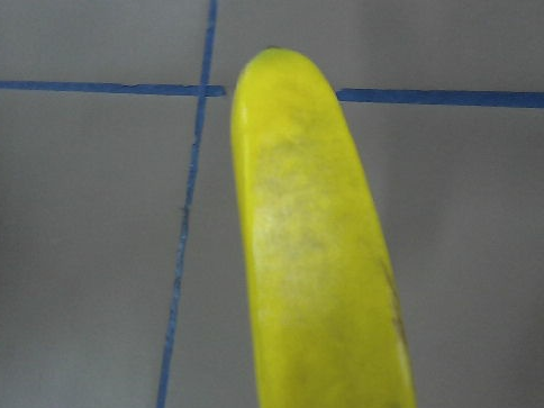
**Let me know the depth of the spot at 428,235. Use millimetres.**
355 millimetres.

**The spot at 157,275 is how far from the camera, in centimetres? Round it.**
49 centimetres.

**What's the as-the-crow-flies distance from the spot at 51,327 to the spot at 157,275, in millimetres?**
170 millimetres.

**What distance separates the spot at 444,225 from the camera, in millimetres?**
349 millimetres.

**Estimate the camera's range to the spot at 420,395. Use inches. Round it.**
14 inches.

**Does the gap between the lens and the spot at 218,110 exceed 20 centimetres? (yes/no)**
Yes.

